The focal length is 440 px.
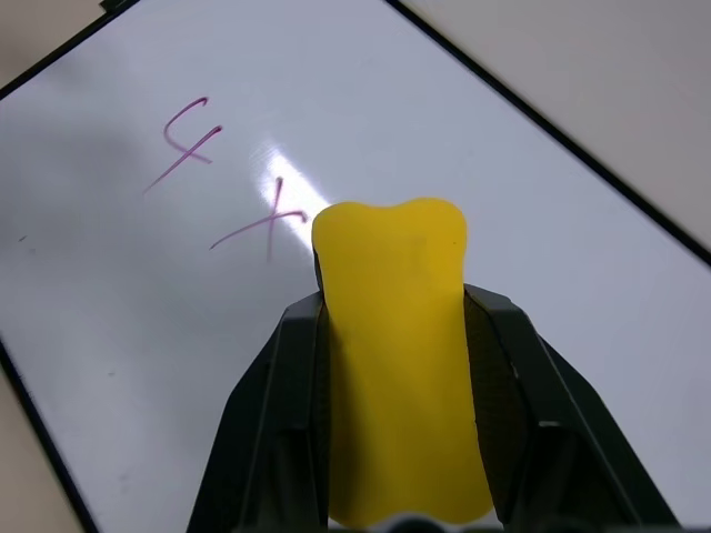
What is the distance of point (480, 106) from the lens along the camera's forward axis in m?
0.166

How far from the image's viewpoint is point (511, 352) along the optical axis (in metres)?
0.070

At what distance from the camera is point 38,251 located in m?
0.165

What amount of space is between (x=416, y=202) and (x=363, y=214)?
12mm

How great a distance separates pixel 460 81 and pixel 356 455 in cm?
14.4

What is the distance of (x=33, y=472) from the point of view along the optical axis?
0.146 m

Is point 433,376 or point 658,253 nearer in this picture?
point 433,376

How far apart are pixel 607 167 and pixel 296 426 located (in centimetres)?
15.0

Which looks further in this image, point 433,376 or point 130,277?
point 130,277

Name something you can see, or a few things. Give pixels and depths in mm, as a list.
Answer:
- eraser (398, 354): 88 mm

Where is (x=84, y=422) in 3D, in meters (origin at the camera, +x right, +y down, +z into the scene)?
(-0.090, 0.054, 0.148)

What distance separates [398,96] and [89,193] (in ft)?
0.414

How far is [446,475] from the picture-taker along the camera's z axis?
3.25 inches

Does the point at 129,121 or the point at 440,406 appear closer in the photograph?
the point at 440,406

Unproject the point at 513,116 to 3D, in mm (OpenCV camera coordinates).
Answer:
(61, -56, 163)

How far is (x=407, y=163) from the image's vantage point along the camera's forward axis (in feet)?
0.534

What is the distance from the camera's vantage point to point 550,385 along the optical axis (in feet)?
0.214

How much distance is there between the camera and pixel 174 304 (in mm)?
157
